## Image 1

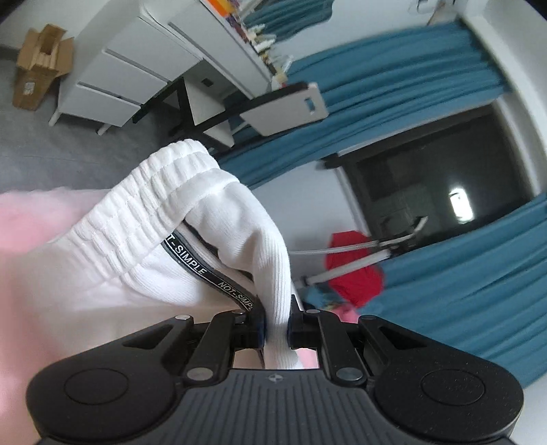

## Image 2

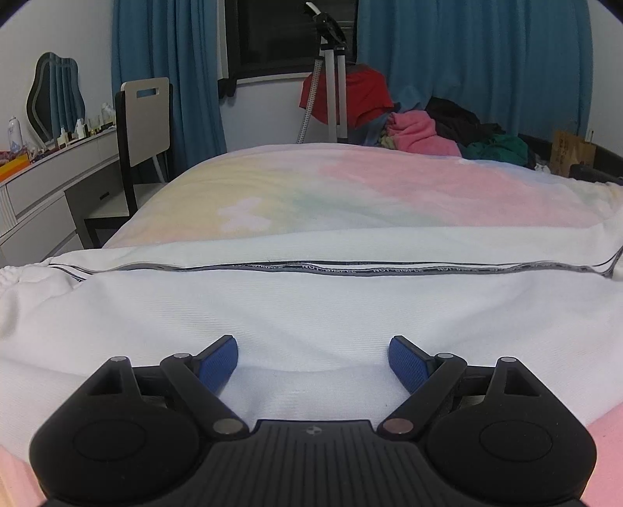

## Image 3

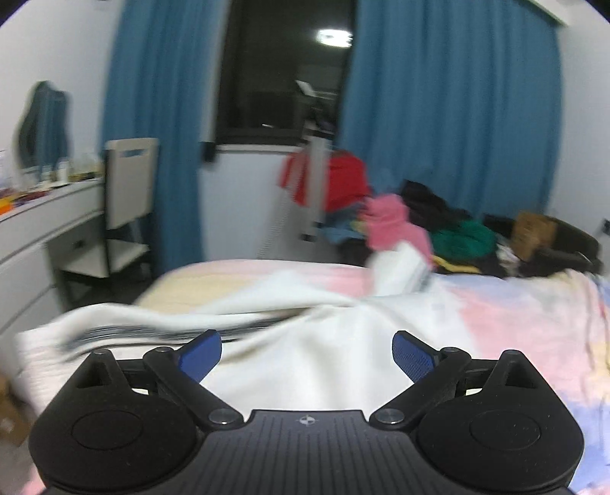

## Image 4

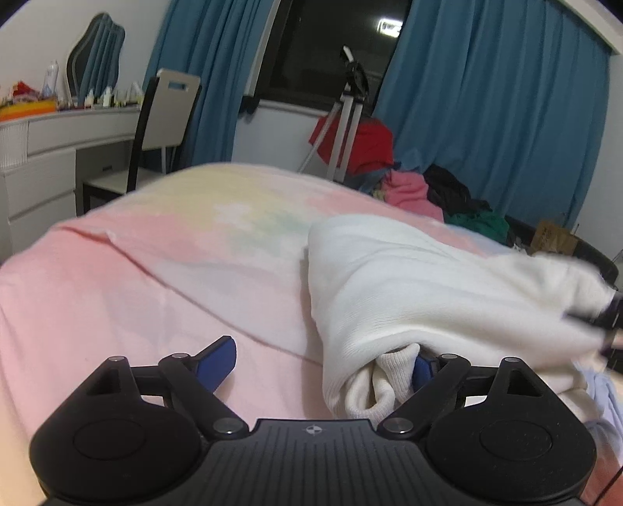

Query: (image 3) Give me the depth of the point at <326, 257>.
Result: 5.4 ft.
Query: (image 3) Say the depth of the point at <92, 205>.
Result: 3.3 ft.
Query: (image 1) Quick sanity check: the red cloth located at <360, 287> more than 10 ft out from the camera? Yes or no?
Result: No.
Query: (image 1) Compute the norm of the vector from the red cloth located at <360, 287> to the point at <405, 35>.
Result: 5.9 ft.
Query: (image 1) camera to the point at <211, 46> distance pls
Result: 2.5 ft.
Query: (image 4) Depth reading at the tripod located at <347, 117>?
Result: 3.5 ft.
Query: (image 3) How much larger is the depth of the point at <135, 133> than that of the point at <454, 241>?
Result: 0.6 ft.
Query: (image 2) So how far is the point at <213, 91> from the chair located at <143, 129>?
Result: 1.9 ft.
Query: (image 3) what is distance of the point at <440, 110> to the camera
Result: 4.5 ft.
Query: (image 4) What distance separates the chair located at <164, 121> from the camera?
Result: 3.4 ft.
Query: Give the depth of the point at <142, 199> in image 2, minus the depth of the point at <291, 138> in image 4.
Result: -1.6 ft.
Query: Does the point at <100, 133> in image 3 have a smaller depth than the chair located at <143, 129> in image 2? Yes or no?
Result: No.
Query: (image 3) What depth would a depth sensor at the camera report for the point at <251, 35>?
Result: 4.4 ft.
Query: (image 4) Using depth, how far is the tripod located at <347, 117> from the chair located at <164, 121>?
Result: 2.6 ft.
